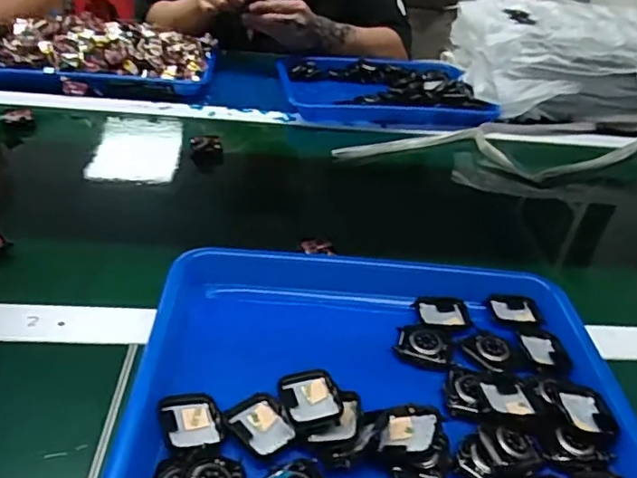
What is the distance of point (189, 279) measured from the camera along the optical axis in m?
0.45

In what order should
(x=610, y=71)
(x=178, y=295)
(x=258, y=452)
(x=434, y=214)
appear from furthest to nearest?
(x=434, y=214), (x=610, y=71), (x=178, y=295), (x=258, y=452)

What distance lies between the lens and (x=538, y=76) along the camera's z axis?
81.2cm

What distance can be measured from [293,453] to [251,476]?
0.03 metres

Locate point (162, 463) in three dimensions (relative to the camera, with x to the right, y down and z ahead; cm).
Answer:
(-9.1, 13.1, 33.4)

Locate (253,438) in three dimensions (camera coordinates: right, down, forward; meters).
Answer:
(-0.040, 0.124, 0.354)

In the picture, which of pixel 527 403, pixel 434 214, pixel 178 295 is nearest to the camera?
pixel 527 403

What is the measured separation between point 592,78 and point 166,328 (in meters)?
0.72

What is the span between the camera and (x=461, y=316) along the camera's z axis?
1.525 ft

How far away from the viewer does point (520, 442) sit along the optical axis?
0.36 metres

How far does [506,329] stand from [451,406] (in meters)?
0.10

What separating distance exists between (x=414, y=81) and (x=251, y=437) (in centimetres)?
71.2

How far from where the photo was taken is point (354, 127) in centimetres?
81.4

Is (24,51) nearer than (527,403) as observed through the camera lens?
No

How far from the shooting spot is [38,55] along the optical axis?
2.676 ft

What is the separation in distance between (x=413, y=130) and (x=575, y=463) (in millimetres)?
532

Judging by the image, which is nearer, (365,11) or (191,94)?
(191,94)

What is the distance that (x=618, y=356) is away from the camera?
1.685 feet

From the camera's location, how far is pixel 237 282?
1.574 feet

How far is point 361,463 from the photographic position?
34.6 cm

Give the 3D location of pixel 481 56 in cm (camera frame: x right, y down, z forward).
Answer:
(25.6, -28.6, 88.2)

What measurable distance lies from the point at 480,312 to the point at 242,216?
0.72 metres

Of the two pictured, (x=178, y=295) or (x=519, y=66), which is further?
(x=519, y=66)
